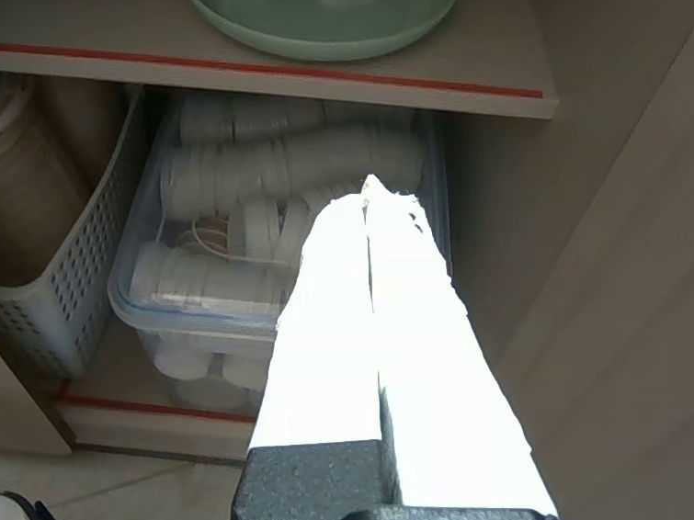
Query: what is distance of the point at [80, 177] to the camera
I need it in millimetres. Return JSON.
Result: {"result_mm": 612}
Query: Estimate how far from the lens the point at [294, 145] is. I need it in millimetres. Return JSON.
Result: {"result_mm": 642}
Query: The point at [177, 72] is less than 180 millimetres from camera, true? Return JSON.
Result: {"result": false}
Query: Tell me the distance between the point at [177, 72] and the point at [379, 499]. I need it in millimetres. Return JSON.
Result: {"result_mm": 372}
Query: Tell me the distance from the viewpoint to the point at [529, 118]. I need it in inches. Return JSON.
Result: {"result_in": 17.1}
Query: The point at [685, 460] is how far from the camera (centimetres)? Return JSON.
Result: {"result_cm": 24.9}
